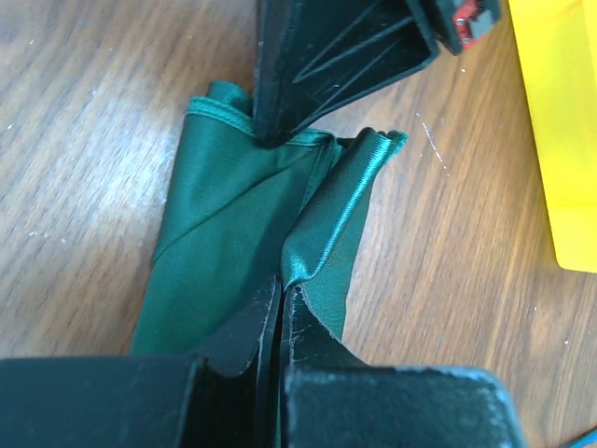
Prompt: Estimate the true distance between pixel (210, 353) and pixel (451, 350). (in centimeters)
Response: It comes to 19.8 cm.

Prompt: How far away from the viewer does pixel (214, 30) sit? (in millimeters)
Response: The depth is 171 mm.

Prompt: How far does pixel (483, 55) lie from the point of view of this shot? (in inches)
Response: 9.7 in, roughly.

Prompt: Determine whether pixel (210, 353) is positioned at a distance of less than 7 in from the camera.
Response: Yes.

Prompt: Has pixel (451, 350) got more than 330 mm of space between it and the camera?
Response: No.

